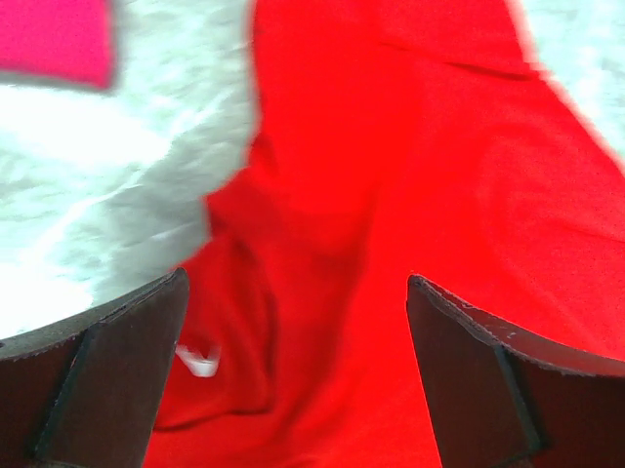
the cloth seen at (57, 39) from gripper fingertips = 13.4 cm
